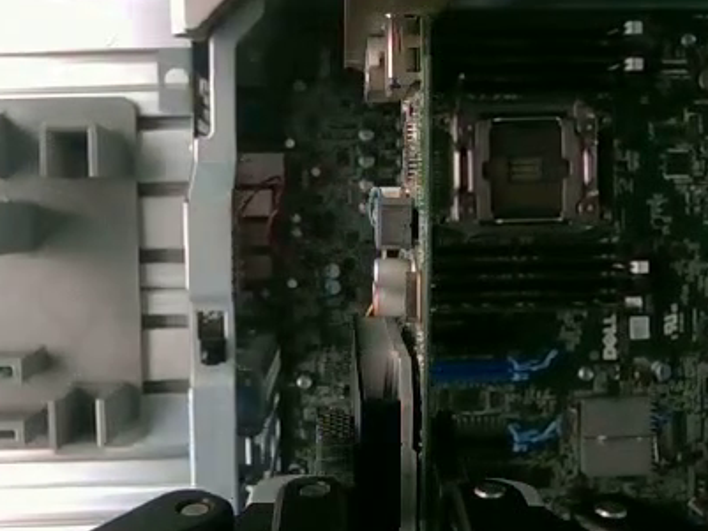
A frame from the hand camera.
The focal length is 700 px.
Prompt: how far away is the CPU socket @ column 525, row 159 from the camera in this shot
Tell me briefly.
Response: Estimated at 402 mm.

Prompt: Confirm or deny: the CPU socket @ column 525, row 159 is wider than 35 mm.
Response: Yes

